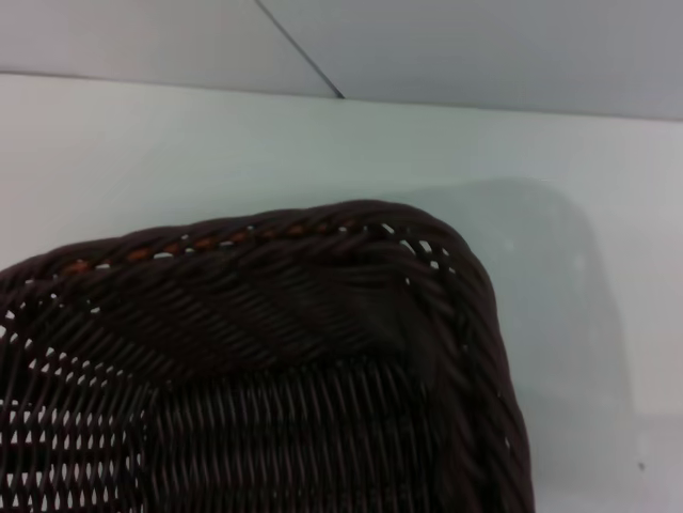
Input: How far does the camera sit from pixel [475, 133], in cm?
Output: 29.0 cm
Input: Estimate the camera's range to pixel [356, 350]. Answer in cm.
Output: 27.3 cm
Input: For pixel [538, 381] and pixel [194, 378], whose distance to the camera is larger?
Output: Pixel [194, 378]
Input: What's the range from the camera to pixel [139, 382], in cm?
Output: 29.4 cm
